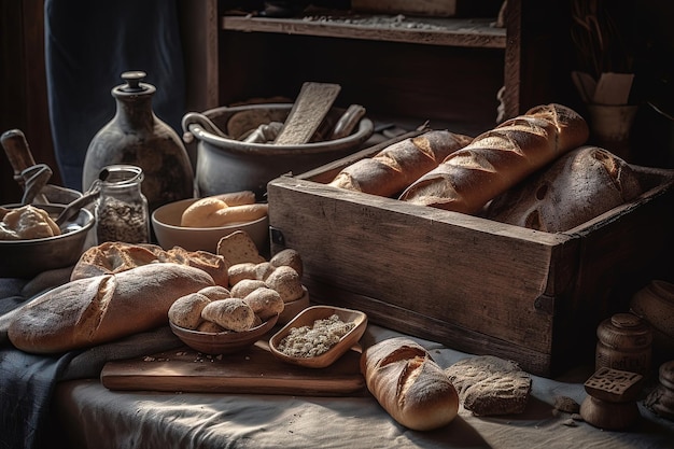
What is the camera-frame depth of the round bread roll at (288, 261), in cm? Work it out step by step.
Edges: (270, 259), (303, 272)
Real size parallel to the image plane: about 5.9 cm
Size in pixels = sqrt((303 - 270)^2 + (272 - 259)^2) = 35 px
Focal length: about 940 px
Depth = focal length * real size / size in pixels = 940 * 5.9 / 35 = 158.5 cm
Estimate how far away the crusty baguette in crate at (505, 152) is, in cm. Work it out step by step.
Edges: (421, 205), (574, 110)
Real size parallel to the image plane: about 29.5 cm
Size in pixels = sqrt((574 - 421)^2 + (205 - 110)^2) = 180 px
Depth = focal length * real size / size in pixels = 940 * 29.5 / 180 = 154.1 cm
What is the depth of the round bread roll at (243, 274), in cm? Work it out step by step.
Edges: (228, 276), (256, 267)
Real size parallel to the image plane: about 4.9 cm
Size in pixels = sqrt((256 - 228)^2 + (276 - 267)^2) = 29 px
Depth = focal length * real size / size in pixels = 940 * 4.9 / 29 = 158.8 cm
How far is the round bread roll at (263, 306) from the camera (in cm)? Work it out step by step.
Edges: (255, 289), (277, 316)
Real size parallel to the image plane: about 5.2 cm
Size in pixels = sqrt((277 - 255)^2 + (316 - 289)^2) = 35 px
Depth = focal length * real size / size in pixels = 940 * 5.2 / 35 = 139.7 cm
